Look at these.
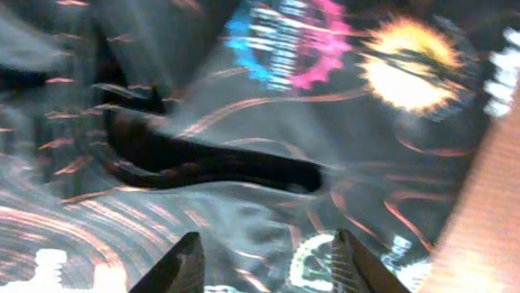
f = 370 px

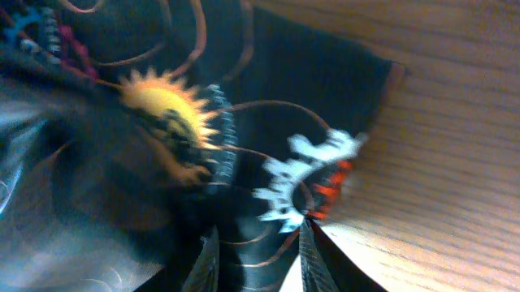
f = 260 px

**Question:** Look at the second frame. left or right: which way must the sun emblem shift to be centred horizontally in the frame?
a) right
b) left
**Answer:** a) right

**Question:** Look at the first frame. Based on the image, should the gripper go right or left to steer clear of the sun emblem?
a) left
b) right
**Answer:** a) left

